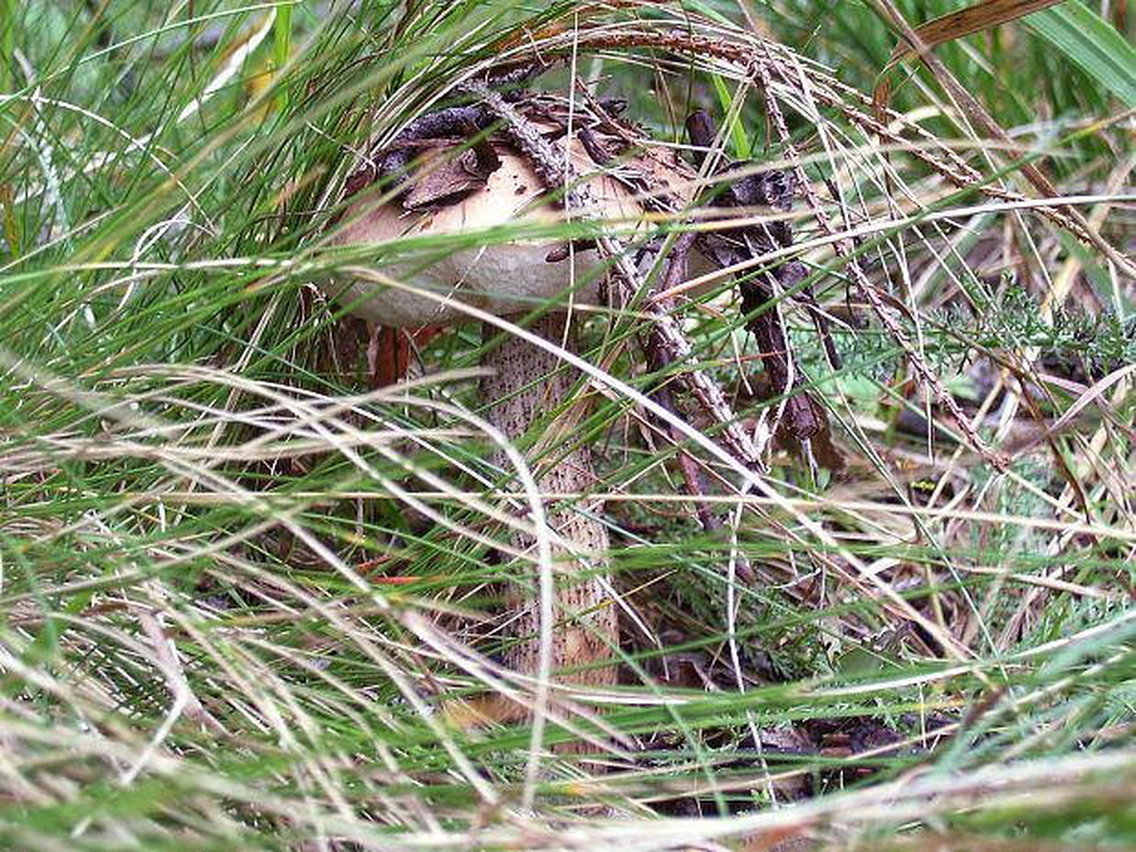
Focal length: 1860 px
Q: how long is the thing, the mushroom cap at (493, 262)
Options: 28 cm | 9 cm | 49 cm | 16 cm
A: 9 cm
Q: Distance, the speckled mushroom stem at (570, 519) to the dry stick at (865, 281)?
Options: 3 cm | 10 cm | 4 cm | 6 cm
A: 10 cm
Q: Can you tell whether the speckled mushroom stem at (570, 519) is broader than 1 cm?
Options: Yes | No
A: Yes
Q: What distance is the speckled mushroom stem at (570, 519) from the camera at?
Options: 95 cm | 48 cm | 68 cm
A: 48 cm
